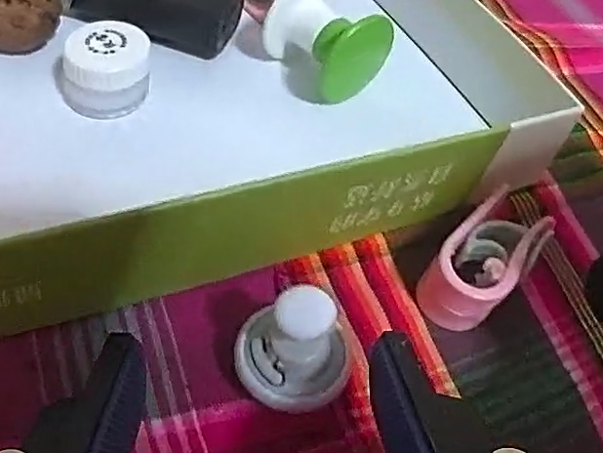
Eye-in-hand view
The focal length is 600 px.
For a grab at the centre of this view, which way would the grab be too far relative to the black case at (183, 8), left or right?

Right.

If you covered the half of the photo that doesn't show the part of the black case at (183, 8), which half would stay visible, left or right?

Left.

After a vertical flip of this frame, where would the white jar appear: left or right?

Left.

